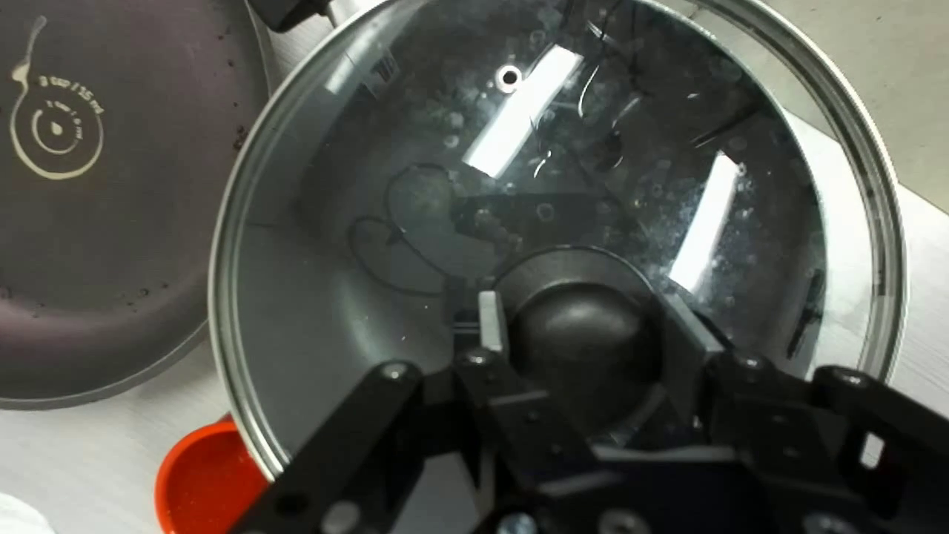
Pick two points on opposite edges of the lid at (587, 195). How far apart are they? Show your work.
Physical span ≈ 24.0 cm
Edge pixels: (215, 256), (881, 147)
Span in the image = √((881 - 215)² + (256 - 147)²) = 675 px
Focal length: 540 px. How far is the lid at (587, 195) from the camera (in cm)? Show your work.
Distance from the camera = focal length × physical span / span in the image = 540 × 24.0 / 675 = 19.2 cm
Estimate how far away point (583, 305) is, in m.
0.15
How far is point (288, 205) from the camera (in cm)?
19.8
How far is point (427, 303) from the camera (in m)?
0.20
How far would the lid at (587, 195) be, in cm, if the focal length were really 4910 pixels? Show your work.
Distance from the camera = focal length × physical span / span in the image = 4910 × 24.0 / 675 = 174.6 cm
